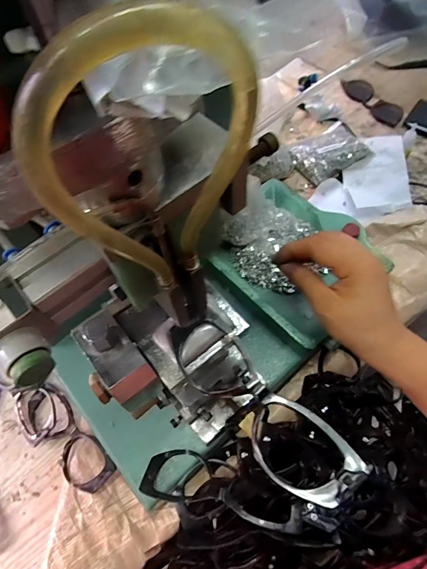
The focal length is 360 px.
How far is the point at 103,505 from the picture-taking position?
0.37 meters

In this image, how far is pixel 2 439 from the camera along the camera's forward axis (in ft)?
1.40

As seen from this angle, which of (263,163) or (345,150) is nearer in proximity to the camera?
(263,163)

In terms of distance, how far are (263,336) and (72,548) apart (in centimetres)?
28.4

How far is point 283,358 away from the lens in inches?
15.92

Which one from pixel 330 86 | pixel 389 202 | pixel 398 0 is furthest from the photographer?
pixel 398 0

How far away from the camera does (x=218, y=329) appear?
26.0cm

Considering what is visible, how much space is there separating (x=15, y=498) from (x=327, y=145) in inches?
28.10

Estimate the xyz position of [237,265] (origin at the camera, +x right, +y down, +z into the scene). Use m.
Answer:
(0.029, -0.023, 0.439)

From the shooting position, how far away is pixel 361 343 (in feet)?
1.02

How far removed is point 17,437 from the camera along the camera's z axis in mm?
429

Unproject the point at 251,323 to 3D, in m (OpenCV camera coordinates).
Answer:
(0.045, 0.047, 0.428)

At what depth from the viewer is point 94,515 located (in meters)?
0.36

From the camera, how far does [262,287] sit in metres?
0.42

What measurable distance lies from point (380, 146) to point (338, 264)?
53.0cm

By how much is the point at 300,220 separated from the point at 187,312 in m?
0.28

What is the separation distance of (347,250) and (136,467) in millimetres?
291

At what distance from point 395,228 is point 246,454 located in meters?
0.43

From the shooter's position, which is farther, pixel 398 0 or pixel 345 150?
pixel 398 0

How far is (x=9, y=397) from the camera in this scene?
447 mm

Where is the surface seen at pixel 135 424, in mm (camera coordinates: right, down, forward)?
(-81, 145, 376)

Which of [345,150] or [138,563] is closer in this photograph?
[138,563]

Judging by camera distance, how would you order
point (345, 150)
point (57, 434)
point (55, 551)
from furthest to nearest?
point (345, 150), point (57, 434), point (55, 551)
